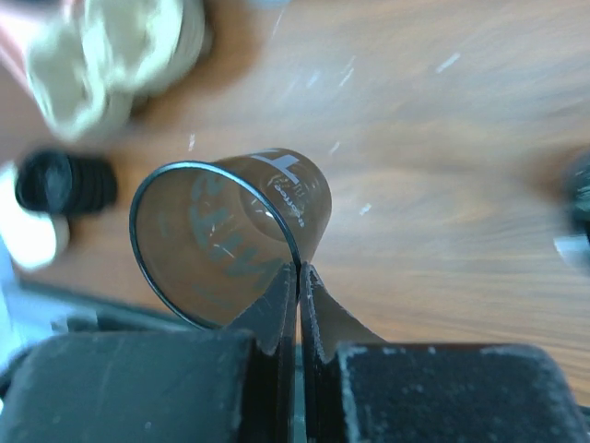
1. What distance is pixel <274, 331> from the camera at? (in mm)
80 mm
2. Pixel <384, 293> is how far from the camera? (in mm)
356 mm
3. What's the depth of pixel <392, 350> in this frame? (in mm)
33 mm
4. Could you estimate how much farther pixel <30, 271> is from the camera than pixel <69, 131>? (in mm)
255 mm
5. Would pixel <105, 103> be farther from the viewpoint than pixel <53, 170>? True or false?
false
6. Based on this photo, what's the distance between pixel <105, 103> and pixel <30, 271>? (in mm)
447 mm
